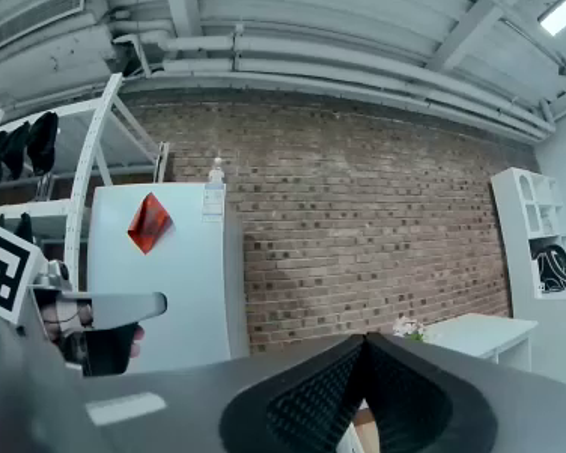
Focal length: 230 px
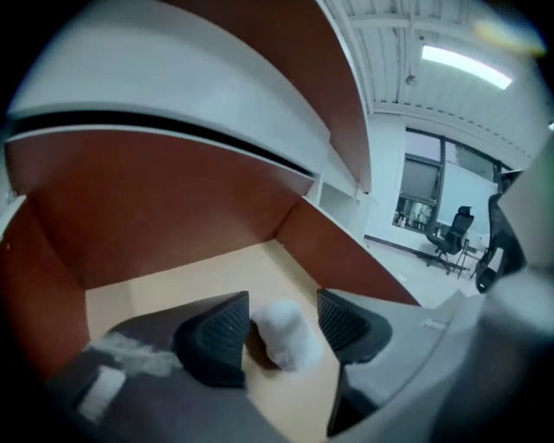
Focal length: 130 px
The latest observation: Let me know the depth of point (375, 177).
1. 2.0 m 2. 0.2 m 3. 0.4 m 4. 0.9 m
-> 1
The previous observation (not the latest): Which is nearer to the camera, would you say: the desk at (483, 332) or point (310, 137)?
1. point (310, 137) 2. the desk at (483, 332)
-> 2
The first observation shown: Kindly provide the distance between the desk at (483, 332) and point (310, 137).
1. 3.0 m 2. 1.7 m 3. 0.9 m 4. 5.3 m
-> 2
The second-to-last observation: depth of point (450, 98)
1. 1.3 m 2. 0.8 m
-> 1
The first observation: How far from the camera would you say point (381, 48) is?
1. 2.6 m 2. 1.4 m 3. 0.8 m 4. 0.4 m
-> 2
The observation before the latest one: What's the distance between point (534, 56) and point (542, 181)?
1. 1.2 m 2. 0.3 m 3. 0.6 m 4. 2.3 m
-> 1
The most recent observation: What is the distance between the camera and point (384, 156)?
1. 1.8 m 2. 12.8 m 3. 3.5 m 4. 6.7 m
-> 1
